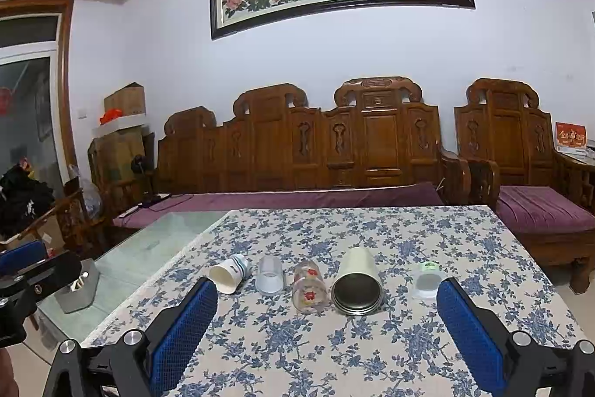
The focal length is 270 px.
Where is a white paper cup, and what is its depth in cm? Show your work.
Location: (229, 273)
Edges: (223, 261), (239, 285)
Size in the image = sqrt((239 - 223)^2 + (285 - 261)^2) = 29 px
Actual size: about 6.1 cm
Depth = focal length * actual size / size in the image = 270 * 6.1 / 29 = 56.8 cm
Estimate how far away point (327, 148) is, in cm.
161.1
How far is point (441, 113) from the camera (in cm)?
146.0
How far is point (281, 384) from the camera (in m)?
0.33
